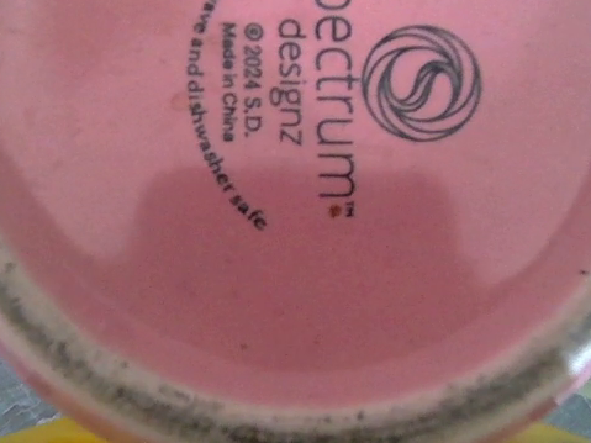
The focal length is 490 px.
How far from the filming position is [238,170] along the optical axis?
4.9cm

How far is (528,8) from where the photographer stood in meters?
0.052

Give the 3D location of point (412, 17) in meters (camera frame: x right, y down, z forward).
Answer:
(0.012, -0.021, 0.051)

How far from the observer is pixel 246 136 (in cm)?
4.9

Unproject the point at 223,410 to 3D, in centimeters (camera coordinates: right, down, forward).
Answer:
(-0.7, 1.7, 4.4)

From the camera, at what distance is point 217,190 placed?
4.9cm

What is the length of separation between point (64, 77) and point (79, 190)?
0.012 meters

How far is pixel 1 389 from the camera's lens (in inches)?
5.93

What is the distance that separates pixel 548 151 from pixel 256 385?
0.038m

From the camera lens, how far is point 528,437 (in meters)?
0.065

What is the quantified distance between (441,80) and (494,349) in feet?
0.090

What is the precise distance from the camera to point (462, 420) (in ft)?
0.151

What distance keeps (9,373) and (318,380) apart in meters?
0.145

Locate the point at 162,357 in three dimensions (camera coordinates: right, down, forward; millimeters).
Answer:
(-13, 13, 45)

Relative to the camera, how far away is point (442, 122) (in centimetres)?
5.1

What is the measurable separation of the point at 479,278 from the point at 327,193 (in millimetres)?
17

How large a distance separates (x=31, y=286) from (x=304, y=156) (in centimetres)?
2.9

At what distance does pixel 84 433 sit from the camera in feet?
0.229
